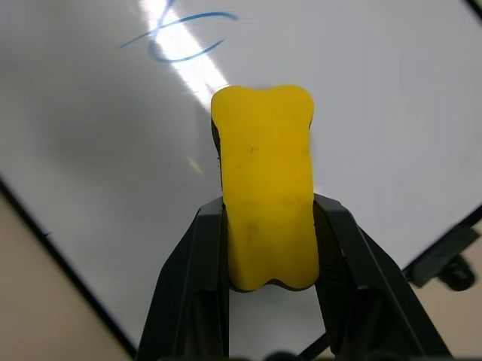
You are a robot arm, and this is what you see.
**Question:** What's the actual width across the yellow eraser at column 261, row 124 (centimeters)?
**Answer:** It's about 2.7 cm across.

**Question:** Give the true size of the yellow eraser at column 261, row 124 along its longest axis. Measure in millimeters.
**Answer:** It's 60 mm long.

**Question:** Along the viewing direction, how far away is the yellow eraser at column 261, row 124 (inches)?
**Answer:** Roughly 3.7 in.

